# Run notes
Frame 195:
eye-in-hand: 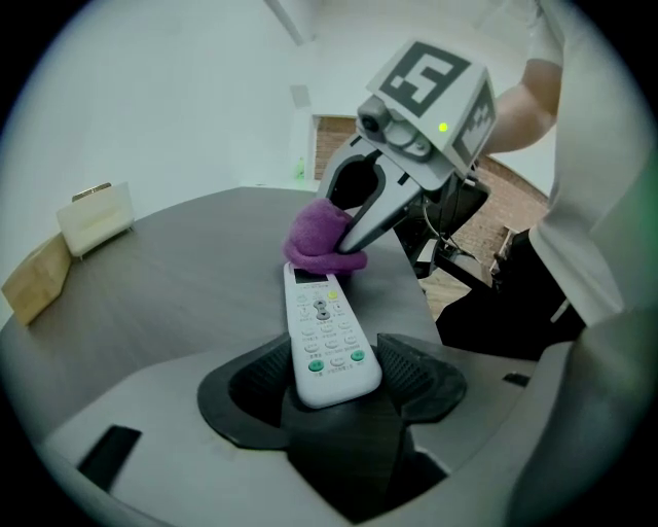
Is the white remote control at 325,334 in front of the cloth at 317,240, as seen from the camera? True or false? True
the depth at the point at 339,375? ~6.8 cm
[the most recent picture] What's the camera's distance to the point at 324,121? ~121.6 cm
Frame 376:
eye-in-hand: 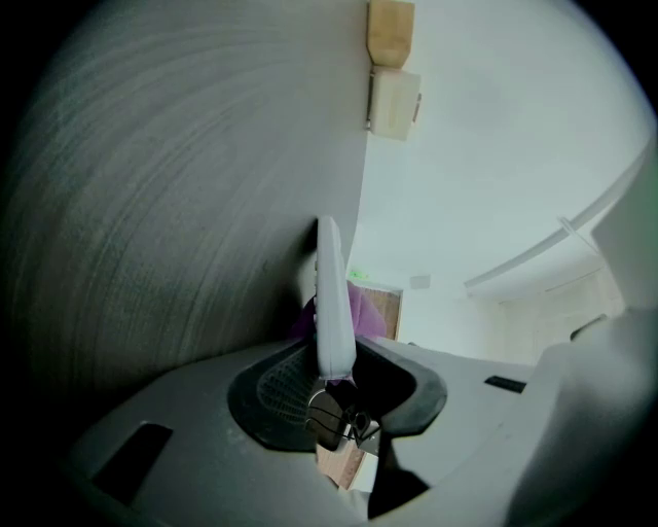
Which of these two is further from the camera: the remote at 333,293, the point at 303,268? The point at 303,268
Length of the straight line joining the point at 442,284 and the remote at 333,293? ~190.6 cm
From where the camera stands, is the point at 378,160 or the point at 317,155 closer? The point at 317,155
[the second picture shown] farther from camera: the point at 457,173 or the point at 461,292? The point at 461,292
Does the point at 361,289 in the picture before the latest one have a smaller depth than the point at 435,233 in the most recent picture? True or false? True
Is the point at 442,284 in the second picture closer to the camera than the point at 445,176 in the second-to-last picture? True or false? False
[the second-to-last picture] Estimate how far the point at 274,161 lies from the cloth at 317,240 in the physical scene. ~124.0 cm
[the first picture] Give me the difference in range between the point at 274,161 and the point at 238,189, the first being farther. ~32.5 cm
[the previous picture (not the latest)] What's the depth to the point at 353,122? ~120.3 cm
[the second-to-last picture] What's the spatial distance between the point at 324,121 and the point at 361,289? ~175.9 cm
